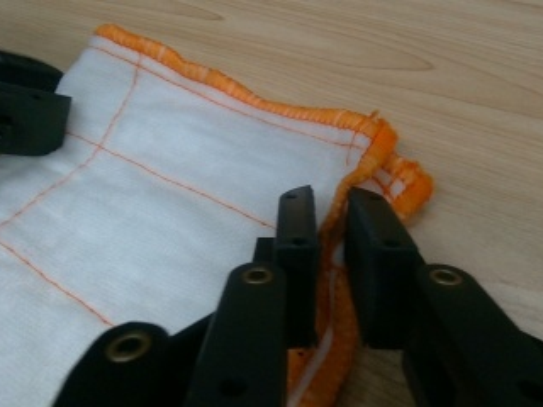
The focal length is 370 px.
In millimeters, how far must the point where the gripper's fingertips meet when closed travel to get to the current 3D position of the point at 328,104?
52

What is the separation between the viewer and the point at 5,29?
0.196 m

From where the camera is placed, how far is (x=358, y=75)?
144 mm

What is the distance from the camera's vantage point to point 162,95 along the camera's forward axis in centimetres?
13.4

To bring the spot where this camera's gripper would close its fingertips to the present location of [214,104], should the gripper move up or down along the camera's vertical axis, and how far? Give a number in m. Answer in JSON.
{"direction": "up", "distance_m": 0.041}

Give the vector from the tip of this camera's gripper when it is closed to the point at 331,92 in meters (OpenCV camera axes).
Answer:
(0.008, -0.049, 0.030)

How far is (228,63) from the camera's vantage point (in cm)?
15.8

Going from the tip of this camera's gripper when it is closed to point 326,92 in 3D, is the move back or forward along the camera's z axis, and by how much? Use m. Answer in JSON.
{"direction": "forward", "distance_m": 0.030}

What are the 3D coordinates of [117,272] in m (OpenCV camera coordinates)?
(-0.039, 0.018, 0.097)

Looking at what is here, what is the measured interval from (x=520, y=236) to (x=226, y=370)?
97 mm

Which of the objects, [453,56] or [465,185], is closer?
[465,185]

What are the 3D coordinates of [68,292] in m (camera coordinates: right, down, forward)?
(-0.051, 0.023, 0.096)

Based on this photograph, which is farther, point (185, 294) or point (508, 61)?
point (508, 61)

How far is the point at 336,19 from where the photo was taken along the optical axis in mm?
161

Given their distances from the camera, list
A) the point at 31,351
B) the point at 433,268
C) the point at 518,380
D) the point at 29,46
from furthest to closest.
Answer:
the point at 29,46 → the point at 31,351 → the point at 433,268 → the point at 518,380

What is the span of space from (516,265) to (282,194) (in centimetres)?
7.0

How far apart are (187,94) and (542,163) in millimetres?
122

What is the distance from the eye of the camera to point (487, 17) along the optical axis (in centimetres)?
14.8

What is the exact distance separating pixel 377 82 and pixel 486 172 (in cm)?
5.3

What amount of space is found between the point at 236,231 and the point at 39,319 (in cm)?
5.2

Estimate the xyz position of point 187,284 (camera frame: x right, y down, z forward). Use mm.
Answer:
(-21, 20, 93)

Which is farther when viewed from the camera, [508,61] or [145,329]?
[508,61]

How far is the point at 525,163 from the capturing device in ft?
0.377

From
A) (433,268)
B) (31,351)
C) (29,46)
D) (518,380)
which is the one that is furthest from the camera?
(29,46)

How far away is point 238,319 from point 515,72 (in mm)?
139

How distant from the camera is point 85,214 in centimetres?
10.7

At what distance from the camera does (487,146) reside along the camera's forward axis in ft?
0.393
